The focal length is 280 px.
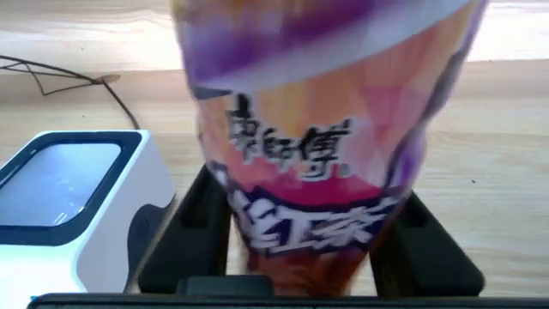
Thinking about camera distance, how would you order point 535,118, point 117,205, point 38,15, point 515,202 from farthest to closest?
1. point 38,15
2. point 535,118
3. point 515,202
4. point 117,205

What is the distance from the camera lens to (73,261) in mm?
134

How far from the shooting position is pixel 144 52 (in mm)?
456

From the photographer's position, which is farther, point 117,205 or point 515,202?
point 515,202

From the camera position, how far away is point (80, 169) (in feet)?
0.608

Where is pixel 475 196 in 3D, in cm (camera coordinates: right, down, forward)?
(16.5, 3.4, 22.6)

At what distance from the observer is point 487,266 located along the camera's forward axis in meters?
0.177

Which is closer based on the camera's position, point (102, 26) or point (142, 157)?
point (142, 157)

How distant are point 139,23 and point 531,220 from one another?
0.523 m

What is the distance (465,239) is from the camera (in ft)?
0.634

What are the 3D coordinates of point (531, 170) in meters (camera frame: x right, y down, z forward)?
(0.233, 0.014, 0.251)

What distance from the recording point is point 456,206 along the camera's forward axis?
0.218 metres

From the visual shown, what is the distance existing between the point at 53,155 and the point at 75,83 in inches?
14.69

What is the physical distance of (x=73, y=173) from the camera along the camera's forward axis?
18.4 centimetres

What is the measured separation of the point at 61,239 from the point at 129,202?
0.040 m

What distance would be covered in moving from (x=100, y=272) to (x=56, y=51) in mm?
479

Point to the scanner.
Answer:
(68,197)

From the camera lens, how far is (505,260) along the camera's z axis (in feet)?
0.592
